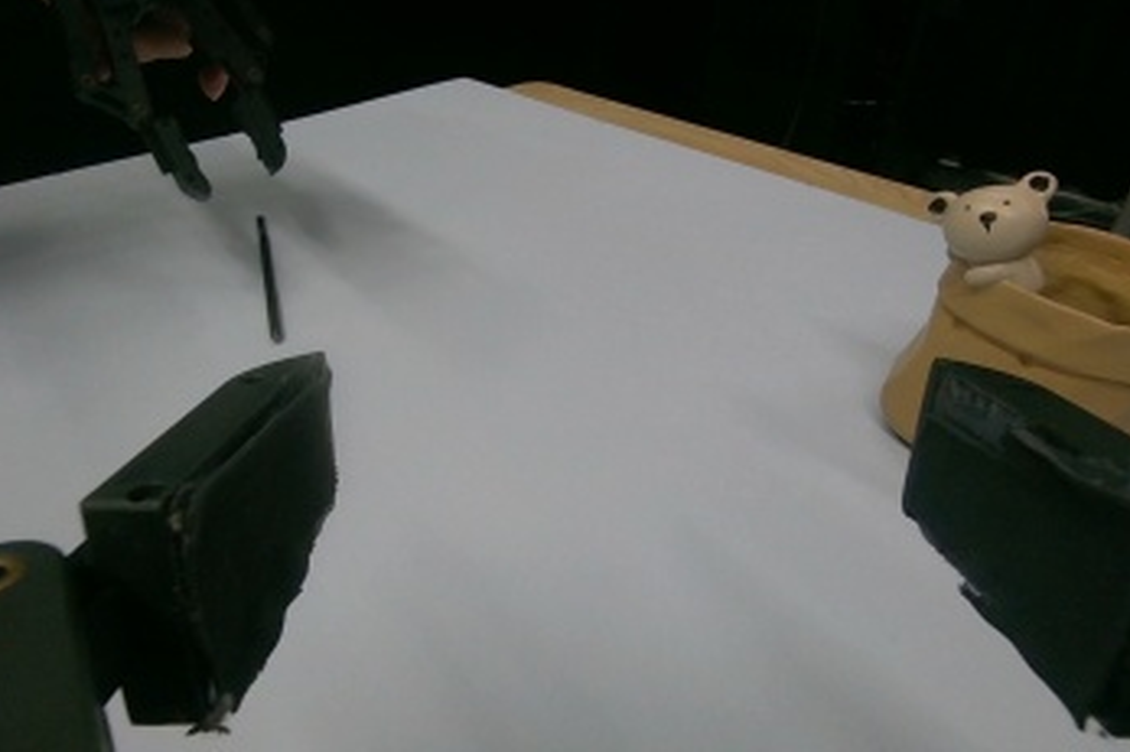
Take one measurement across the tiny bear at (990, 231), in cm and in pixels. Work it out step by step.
True size ≈ 3.0 cm
Edges: (988, 285), (993, 187)
Size in the image = √((993 − 988)² + (285 − 187)²) = 98 px
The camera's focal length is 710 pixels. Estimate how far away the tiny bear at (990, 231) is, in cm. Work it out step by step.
Distance from the camera = focal length × true size / size in the image = 710 × 3.0 / 98 = 21.7 cm
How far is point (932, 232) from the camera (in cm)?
41.7
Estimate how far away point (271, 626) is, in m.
0.075
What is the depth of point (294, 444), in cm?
8.1
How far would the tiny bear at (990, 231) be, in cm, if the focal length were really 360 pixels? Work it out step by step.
Distance from the camera = focal length × true size / size in the image = 360 × 3.0 / 98 = 11.0 cm
